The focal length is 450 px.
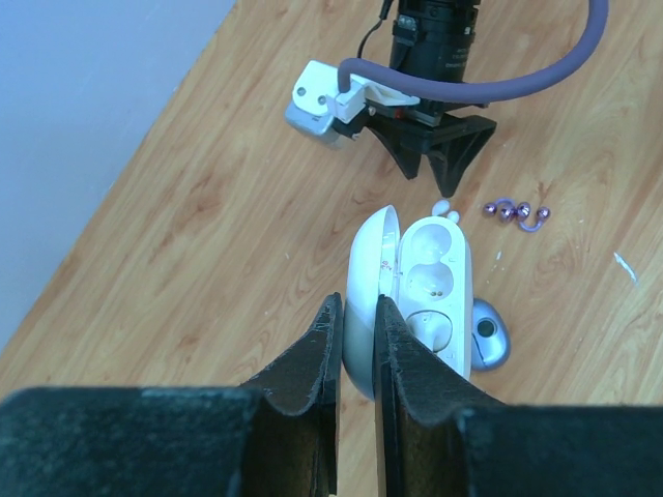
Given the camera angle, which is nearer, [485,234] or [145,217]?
[485,234]

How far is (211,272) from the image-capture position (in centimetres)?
52.2

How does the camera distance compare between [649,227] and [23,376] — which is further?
[23,376]

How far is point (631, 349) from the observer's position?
345 mm

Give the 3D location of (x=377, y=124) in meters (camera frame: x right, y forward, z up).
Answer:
(0.037, 0.355, 0.098)

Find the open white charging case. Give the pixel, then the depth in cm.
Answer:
(433, 271), 15.0 cm

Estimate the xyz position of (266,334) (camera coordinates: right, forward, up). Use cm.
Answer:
(-6.7, 47.2, -9.0)

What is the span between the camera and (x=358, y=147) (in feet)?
1.646

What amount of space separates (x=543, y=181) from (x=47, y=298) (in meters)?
0.615

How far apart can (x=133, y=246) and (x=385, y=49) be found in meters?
0.393

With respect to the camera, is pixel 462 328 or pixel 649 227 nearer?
pixel 462 328

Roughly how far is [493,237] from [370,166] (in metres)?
0.155

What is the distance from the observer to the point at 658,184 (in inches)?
14.74

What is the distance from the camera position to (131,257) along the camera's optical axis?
0.573 metres

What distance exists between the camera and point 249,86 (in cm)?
59.1

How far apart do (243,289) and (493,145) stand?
30.5 centimetres

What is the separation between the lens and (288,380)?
8.1 cm

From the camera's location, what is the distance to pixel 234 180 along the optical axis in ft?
1.809
